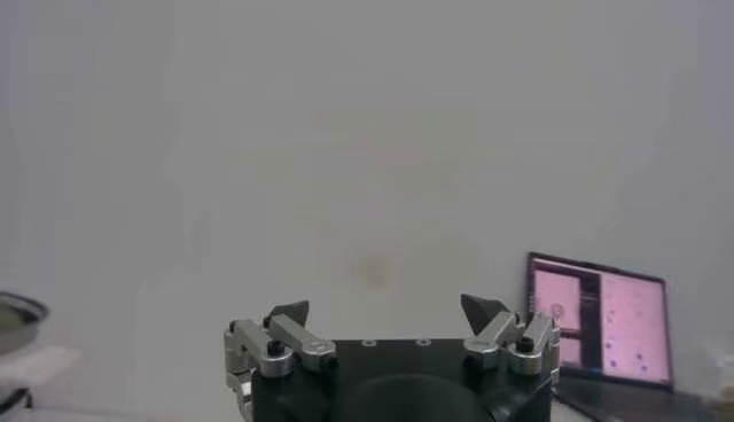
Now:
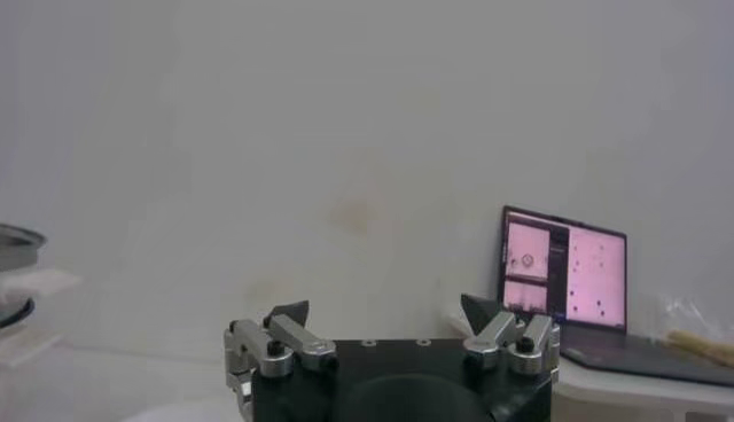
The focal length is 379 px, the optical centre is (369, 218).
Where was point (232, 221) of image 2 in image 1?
[246, 275]
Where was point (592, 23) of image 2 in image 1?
[612, 62]
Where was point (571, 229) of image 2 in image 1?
[603, 276]
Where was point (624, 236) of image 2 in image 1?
[662, 282]
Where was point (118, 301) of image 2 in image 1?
[128, 359]
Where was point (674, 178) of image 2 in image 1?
[713, 218]
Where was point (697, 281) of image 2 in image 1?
out of view
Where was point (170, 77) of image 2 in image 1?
[187, 131]
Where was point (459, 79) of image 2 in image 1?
[477, 123]
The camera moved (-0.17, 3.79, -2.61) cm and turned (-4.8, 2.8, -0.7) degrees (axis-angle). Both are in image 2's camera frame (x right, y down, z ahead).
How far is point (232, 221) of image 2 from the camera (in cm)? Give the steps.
In image 1: (246, 275)
Lens distortion: small
Without the rotation = (246, 275) rotated by (4.8, -2.8, 0.7) degrees = (226, 242)
Shift in y = 242 − 221 = 21 px
Pixels from centre = 242 − 218 = 24 px
Depth = (focal length × move down − pixels from centre × move ahead) ÷ shift = (379 × 3.79 − 24 × (-2.61)) ÷ 21 = (1436.41 − (-62.64)) ÷ 21 = 1499.05 ÷ 21 = 71.4 cm
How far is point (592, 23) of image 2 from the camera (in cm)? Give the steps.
In image 1: (612, 62)
Lens distortion: small
Without the rotation = (612, 62) rotated by (4.8, -2.8, 0.7) degrees = (597, 32)
Shift in y = 32 − 23 = 9 px, too small to triangulate
Estimated depth ≈ 95.6 cm
